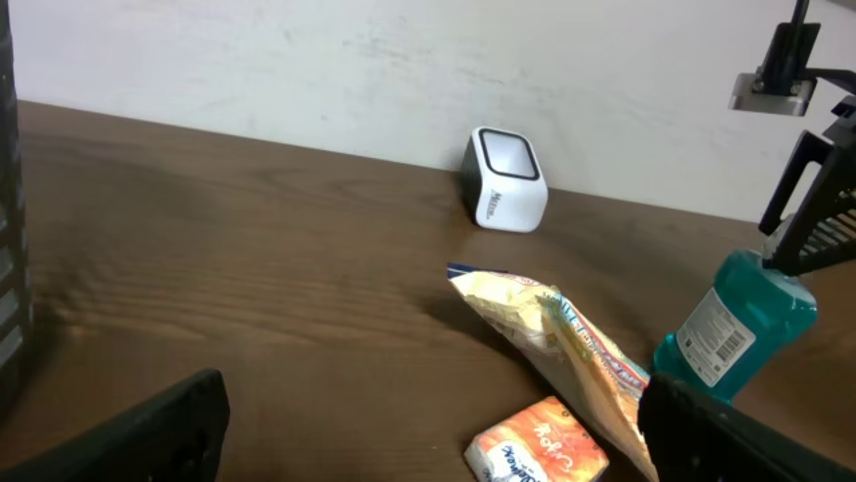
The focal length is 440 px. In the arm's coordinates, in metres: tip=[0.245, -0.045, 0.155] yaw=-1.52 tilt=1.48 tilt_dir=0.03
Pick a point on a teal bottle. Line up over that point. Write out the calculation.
Teal bottle: pixel (756, 309)
Spot straight below the gripper: below the picture
Offset right in the picture ≈ 0.241 m
Offset up in the picture ≈ 0.160 m
Picture right, in the arm's axes = (cos(yaw), sin(yaw)) = (cos(-1.52), sin(-1.52)) = (0.051, -0.999)
Picture up, in the arm's axes = (-sin(yaw), cos(yaw)) = (0.999, 0.051)
Move = offset right × picture right + offset up × picture up = 0.241 × (0.051, -0.999) + 0.160 × (0.999, 0.051) = (0.172, -0.233) m
New position = tip + move = (0.245, -0.045) + (0.172, -0.233) = (0.417, -0.278) m
Length of the move = √(0.172² + (-0.233)²) = 0.290 m
Lined up before the move (within 0.02 m)? 0.290 ≥ 0.02, so no
